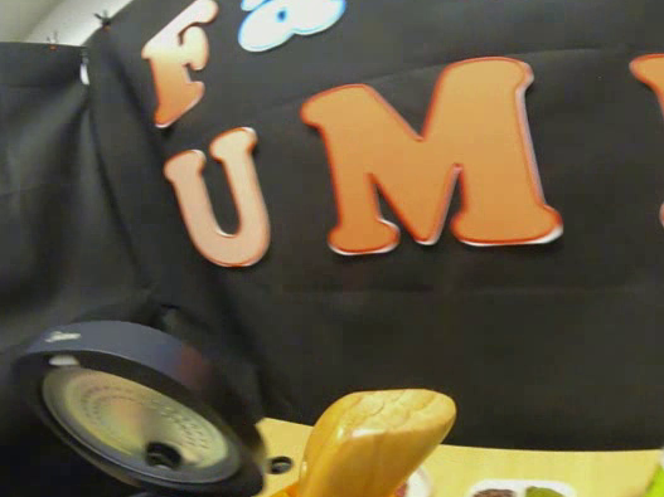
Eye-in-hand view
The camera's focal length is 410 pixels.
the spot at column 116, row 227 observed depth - 112.3cm.
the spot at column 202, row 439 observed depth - 31.1cm.
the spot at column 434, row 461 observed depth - 56.5cm.
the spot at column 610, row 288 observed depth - 48.3cm.
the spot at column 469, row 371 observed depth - 61.3cm.
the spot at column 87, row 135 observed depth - 107.7cm.
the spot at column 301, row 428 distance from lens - 76.9cm.
